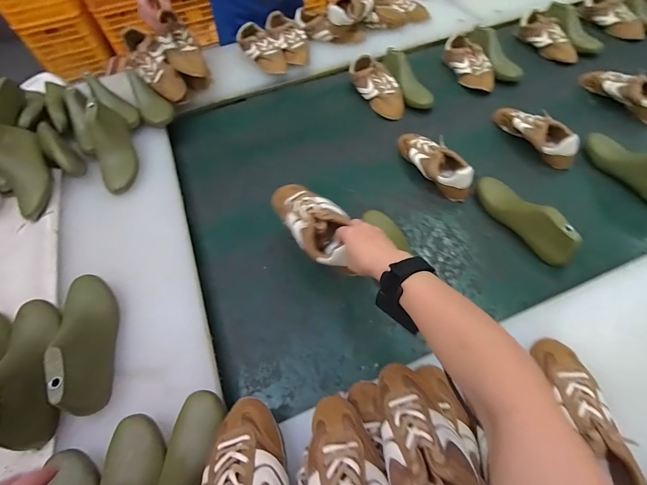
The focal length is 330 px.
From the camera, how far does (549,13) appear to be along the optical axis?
3.302 feet

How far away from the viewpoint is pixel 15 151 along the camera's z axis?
0.715 metres

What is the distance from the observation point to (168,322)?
0.550 metres

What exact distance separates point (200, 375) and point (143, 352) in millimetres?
99

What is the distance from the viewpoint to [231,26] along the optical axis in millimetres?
1164

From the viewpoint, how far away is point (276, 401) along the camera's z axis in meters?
0.520

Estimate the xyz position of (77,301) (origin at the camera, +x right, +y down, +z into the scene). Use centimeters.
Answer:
(-39.7, 9.6, 54.9)

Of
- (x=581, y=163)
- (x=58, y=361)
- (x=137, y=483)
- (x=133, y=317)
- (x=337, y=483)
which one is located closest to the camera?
(x=337, y=483)

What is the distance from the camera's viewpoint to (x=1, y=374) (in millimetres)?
462

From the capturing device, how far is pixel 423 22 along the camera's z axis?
3.439 feet

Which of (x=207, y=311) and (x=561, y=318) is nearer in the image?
(x=561, y=318)

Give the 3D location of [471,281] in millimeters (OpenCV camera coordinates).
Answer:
(283, 74, 604)

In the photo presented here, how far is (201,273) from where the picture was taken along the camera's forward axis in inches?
25.49

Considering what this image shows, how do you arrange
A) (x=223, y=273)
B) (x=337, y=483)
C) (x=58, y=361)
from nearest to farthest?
(x=337, y=483) < (x=58, y=361) < (x=223, y=273)

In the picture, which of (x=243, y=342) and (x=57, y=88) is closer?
(x=243, y=342)

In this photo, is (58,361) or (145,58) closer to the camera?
(58,361)

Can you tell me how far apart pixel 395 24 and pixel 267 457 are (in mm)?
1207

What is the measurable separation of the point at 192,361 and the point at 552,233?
65.0cm

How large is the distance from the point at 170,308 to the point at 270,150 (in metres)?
0.426

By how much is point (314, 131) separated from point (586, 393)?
29.51 inches

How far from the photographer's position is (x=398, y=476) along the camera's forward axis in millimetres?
332

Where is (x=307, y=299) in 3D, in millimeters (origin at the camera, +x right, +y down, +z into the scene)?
(-28, 109, 622)

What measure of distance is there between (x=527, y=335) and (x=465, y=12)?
1.106 meters
